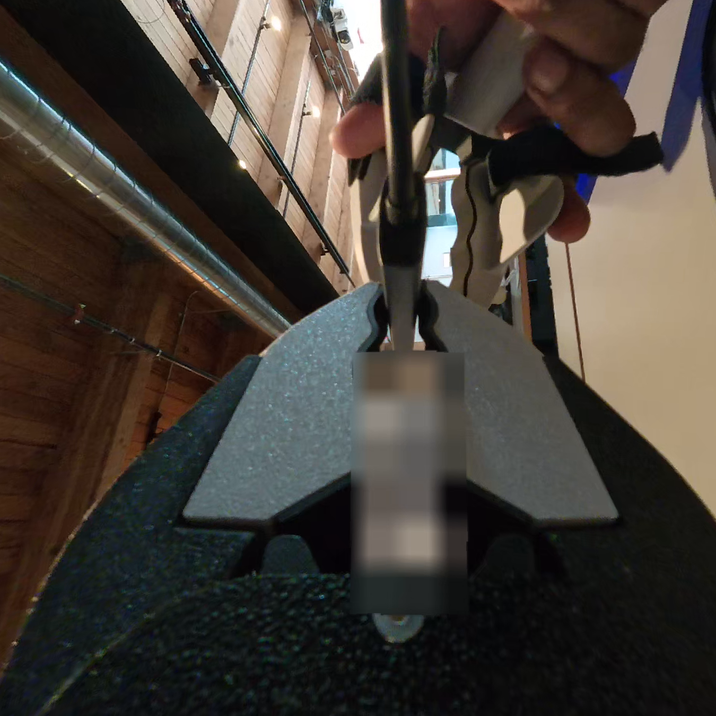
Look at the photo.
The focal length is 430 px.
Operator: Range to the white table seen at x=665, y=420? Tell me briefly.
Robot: Looks like 26 cm.
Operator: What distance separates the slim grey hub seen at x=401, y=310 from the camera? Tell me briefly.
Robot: The slim grey hub seen at x=401, y=310 sits about 10 cm away.
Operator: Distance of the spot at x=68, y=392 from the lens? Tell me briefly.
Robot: Estimated at 286 cm.
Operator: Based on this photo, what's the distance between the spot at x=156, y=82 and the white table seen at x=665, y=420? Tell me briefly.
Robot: Just about 261 cm.
